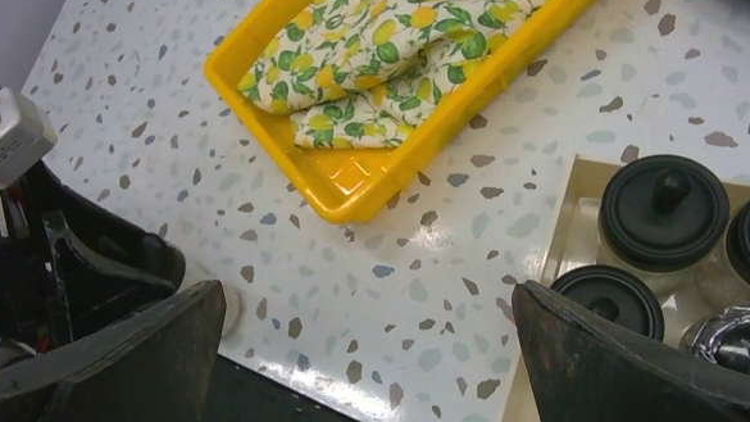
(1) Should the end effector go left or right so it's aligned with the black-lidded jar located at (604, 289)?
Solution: Right
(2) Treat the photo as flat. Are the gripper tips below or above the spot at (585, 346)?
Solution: Above
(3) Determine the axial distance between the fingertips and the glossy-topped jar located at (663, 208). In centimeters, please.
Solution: About 9.0 centimeters
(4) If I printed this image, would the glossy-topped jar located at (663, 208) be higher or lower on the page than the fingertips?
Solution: Higher
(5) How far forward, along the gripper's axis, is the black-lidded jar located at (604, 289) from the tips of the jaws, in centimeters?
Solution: About 6.4 centimeters
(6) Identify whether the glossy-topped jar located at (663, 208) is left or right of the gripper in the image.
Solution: Right
